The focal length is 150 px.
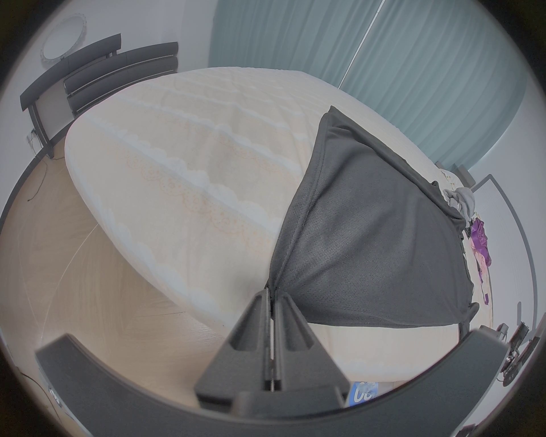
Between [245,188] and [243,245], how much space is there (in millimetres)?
51

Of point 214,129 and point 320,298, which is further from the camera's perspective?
point 214,129

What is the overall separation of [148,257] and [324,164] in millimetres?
200

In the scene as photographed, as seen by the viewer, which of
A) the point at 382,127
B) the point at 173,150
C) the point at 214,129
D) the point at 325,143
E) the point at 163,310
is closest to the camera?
the point at 173,150

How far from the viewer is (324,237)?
0.124 metres

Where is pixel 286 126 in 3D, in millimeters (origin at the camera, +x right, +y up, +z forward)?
(20, 140, 202)

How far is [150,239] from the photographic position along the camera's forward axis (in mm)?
89

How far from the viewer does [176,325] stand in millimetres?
346

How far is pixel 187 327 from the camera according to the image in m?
0.356

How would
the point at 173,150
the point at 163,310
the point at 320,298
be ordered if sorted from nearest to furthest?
the point at 320,298 < the point at 173,150 < the point at 163,310

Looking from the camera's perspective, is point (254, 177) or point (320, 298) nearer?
point (320, 298)

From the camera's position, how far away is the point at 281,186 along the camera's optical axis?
13.9cm

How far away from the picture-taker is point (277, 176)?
0.144 meters

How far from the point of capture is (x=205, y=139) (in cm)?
14.2

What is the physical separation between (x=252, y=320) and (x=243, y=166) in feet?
0.416

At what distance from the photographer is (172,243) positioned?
0.301 ft

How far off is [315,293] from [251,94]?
0.350 meters

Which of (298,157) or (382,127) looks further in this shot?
(382,127)

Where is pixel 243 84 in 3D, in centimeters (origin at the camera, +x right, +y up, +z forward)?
(-7.2, 33.3, 28.3)

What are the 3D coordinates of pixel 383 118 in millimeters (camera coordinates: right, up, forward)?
(783, 708, 761)

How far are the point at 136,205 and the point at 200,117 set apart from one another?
144mm

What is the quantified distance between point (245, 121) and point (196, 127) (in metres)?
0.068

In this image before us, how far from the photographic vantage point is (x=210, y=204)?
0.110m
